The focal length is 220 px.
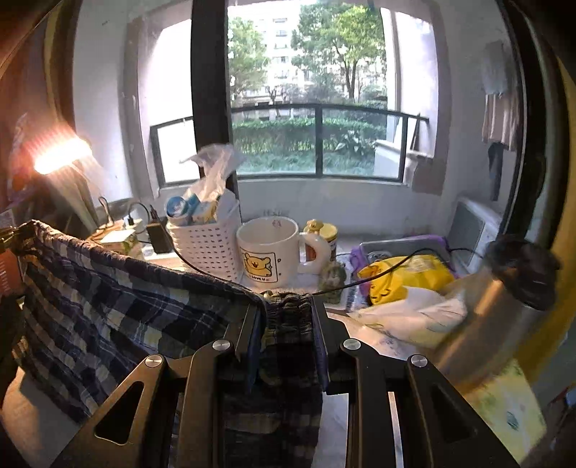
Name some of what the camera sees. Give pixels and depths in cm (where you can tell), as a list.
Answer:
- yellow bag [406, 277]: 22.7 cm
- steel thermos [493, 309]
- white basket [207, 248]: 31.0 cm
- bear mug [268, 252]: 30.7 cm

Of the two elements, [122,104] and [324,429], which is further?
[122,104]

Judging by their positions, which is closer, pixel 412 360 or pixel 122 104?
pixel 412 360

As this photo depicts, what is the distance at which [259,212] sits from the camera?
6.363 feet

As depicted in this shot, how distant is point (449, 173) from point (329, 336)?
204.3 cm

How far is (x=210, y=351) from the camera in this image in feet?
0.232

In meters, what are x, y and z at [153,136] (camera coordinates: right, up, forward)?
(-1.247, 1.031, 1.613)

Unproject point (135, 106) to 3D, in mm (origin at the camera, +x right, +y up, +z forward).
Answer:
(-1338, 1239, 1313)

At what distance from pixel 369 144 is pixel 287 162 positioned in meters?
0.766

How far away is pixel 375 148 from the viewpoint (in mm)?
1779

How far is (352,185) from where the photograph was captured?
1.718m

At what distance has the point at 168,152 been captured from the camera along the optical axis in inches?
69.13

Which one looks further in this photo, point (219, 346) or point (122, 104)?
point (122, 104)

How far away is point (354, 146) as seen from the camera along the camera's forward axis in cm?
175.5

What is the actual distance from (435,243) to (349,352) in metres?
0.380

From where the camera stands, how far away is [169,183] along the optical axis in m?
1.915

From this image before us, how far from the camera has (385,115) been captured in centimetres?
156.1

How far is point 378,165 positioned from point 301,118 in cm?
84.4
